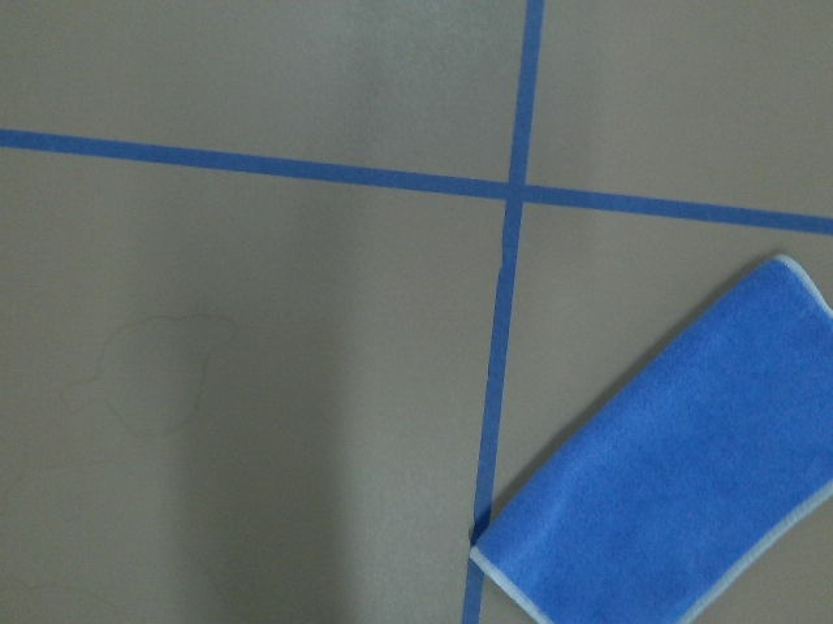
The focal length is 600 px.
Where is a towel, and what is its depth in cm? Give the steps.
Pixel: (704, 460)
Edge pixels: (618, 393), (762, 551)
Size in the image = √((762 - 618)² + (551 - 393)²) = 214 px
Actual size ≈ 12.8 cm
Depth = focal length · actual size / size in the image = 600 · 12.8 / 214 = 35.9 cm
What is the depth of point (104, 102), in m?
0.344
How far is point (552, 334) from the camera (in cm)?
35.1
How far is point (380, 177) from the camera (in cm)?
34.8
